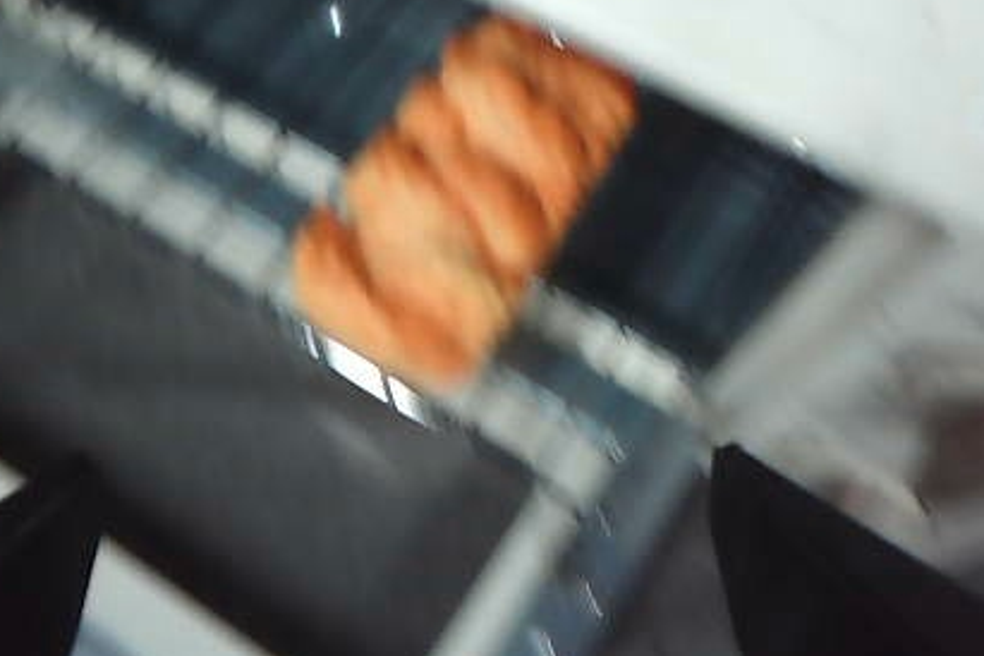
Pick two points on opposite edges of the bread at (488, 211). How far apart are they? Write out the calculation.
True span ≈ 5.5 cm
Edges: (368, 139), (555, 252)
Span in pixels = √((555 - 368)² + (252 - 139)²) = 218 px
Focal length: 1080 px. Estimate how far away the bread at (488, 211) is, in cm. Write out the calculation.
Distance = focal length × true span / span in pixels = 1080 × 5.5 / 218 = 27.2 cm
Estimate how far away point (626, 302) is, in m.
0.357
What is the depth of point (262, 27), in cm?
39.6
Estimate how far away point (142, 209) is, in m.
0.388
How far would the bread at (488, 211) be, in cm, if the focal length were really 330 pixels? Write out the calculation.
Distance = focal length × true span / span in pixels = 330 × 5.5 / 218 = 8.3 cm
